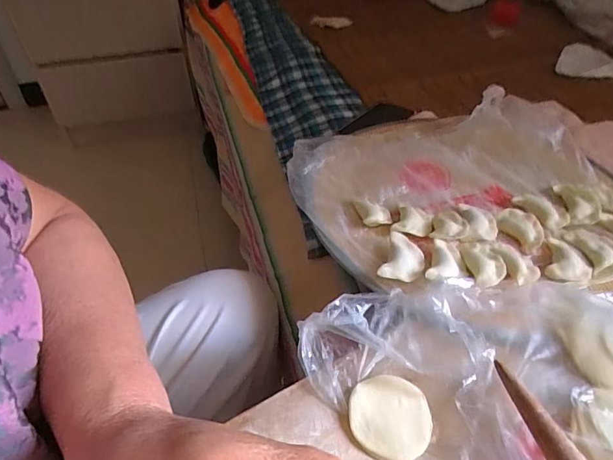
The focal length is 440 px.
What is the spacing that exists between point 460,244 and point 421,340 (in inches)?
4.70

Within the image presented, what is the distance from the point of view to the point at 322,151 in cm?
53.7

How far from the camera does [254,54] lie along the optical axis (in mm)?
1146

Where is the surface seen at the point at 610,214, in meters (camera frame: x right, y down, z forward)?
(0.304, -0.015, 0.447)

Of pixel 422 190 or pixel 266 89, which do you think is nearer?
pixel 422 190

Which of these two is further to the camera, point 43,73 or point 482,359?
point 43,73

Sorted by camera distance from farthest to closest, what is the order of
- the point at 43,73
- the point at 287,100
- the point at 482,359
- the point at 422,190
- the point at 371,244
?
the point at 43,73 > the point at 287,100 > the point at 422,190 > the point at 371,244 > the point at 482,359

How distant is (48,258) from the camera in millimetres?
245

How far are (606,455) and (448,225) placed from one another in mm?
211

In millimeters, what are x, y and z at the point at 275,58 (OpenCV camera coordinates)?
(-72, -401, 1034)

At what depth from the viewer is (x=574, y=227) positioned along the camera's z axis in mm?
442

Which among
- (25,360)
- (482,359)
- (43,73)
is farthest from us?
(43,73)

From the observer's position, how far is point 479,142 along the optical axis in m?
0.549

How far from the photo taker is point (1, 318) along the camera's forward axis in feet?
0.611

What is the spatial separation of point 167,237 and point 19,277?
1696mm

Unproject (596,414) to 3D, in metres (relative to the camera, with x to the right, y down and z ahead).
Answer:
(0.190, 0.121, 0.293)

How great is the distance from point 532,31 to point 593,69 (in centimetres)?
17.8

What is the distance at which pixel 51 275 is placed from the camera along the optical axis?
0.770 feet

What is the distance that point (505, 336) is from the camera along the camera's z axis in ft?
1.138

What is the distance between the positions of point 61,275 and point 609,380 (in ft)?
1.216

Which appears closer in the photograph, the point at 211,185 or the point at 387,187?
the point at 387,187

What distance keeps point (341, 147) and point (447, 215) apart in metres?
0.168

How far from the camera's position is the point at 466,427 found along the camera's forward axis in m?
0.296
